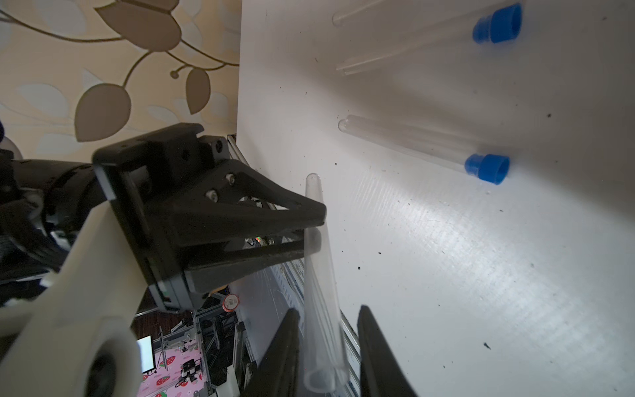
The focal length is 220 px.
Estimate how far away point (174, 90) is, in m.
0.546
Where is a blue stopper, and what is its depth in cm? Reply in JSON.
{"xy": [488, 167], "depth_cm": 13.5}
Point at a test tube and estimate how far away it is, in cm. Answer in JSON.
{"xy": [461, 153], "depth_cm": 15.4}
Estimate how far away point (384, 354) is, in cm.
6.9
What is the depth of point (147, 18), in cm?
45.9
